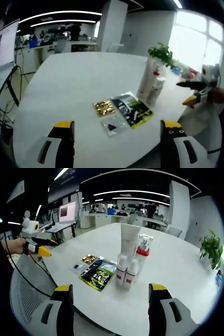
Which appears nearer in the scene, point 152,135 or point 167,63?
point 152,135

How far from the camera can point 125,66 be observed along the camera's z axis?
73.2 cm

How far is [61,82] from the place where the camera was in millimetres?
375

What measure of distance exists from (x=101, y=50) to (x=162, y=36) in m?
2.203

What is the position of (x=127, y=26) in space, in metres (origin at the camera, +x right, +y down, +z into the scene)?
(0.643, -2.623, 3.125)

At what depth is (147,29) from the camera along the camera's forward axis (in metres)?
2.365

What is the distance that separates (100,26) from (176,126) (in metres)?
3.367

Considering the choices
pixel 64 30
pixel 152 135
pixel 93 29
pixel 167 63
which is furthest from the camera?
pixel 93 29

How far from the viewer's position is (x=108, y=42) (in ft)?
9.151

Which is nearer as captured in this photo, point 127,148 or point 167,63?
point 127,148

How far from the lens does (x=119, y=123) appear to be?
0.791 ft

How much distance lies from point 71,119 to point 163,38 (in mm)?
2932

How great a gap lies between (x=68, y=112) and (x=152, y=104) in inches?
13.61

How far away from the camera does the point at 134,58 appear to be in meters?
1.166

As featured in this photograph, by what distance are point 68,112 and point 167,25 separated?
10.057 feet

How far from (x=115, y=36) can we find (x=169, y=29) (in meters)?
1.952

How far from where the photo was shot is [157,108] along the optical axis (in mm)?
316

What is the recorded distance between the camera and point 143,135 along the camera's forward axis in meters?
0.208

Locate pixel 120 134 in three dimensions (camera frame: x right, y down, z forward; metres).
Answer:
(0.023, 0.144, 0.210)

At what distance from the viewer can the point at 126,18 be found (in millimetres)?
3034

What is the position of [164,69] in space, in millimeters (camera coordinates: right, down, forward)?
(757, -216, 1022)

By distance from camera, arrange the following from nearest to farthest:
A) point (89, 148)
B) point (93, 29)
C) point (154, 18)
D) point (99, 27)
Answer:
point (89, 148) < point (154, 18) < point (99, 27) < point (93, 29)

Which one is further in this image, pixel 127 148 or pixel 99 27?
pixel 99 27
